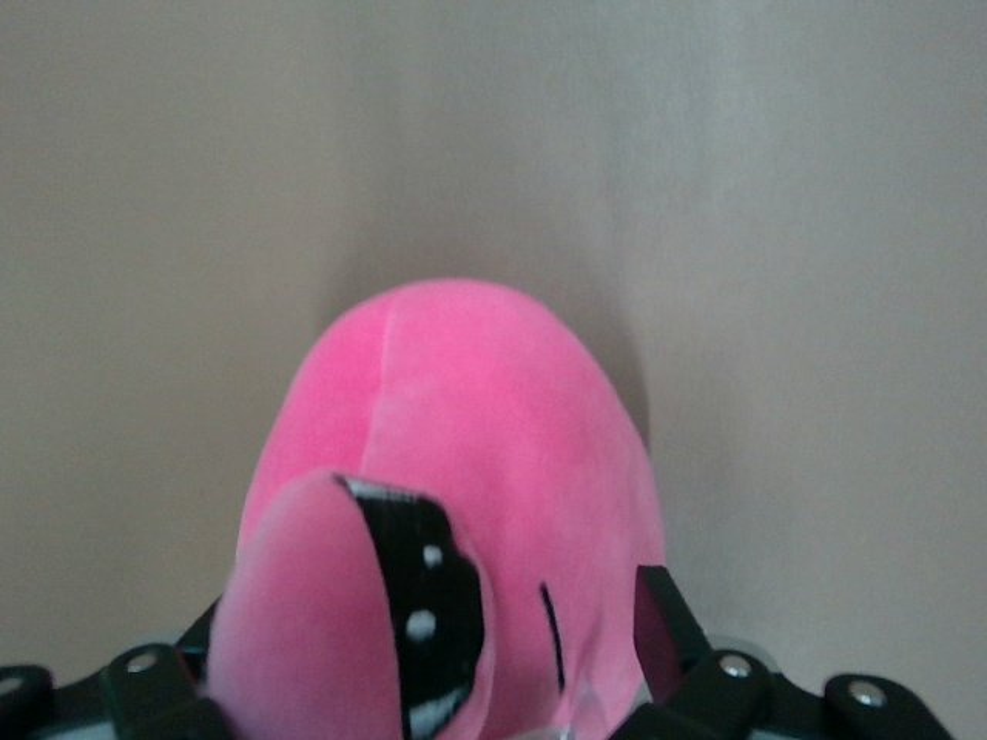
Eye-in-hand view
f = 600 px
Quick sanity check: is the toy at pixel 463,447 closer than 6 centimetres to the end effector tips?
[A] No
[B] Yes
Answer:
[B] Yes
